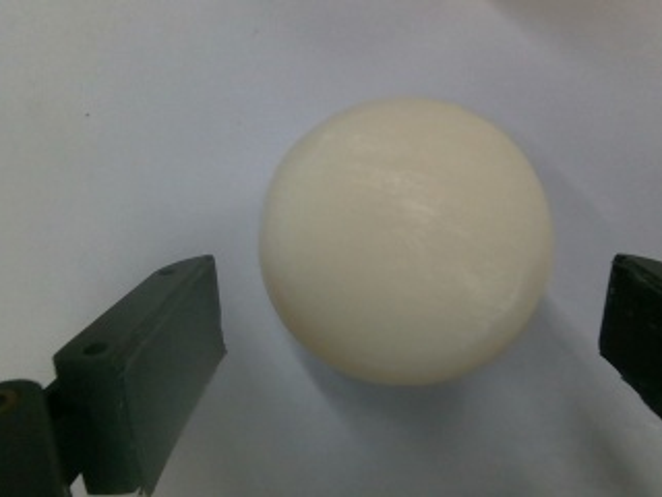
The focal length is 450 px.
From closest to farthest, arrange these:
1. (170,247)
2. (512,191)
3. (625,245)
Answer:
(512,191) < (625,245) < (170,247)

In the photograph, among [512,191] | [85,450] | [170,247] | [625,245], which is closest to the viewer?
[85,450]

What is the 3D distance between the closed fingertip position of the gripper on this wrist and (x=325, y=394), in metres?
0.043

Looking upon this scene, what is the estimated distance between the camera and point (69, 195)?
0.512ft

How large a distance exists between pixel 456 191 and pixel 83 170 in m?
0.126

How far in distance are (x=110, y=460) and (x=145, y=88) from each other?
131mm

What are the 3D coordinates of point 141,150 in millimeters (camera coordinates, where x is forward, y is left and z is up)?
(155, 62, 33)

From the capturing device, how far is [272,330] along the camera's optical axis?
0.133m

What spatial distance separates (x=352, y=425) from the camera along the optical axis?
123mm

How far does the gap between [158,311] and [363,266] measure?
0.040 metres

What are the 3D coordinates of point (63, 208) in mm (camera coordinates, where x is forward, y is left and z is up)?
(155, 88, 13)

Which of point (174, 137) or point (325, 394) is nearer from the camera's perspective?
point (325, 394)

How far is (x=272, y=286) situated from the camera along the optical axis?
0.103 metres

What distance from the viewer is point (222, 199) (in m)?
0.145

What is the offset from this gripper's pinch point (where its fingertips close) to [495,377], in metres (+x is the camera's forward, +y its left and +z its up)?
(0.008, -0.026, -0.029)

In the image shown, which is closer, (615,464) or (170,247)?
(615,464)

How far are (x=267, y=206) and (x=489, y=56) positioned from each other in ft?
0.292

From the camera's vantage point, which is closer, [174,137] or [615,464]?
[615,464]

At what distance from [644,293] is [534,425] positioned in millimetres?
55

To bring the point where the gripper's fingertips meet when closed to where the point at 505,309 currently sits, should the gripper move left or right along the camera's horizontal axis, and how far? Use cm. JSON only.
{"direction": "right", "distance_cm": 1.8}

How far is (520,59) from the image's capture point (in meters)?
0.137

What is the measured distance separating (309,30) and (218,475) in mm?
142

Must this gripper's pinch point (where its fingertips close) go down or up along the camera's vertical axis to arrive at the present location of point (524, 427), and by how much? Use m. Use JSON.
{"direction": "down", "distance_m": 0.041}

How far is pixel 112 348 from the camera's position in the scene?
0.065m

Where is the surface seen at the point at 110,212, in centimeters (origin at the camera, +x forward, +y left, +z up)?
(15.2, 7.1, 1.2)

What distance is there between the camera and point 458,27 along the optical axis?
0.471 ft

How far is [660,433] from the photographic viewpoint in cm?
10.8
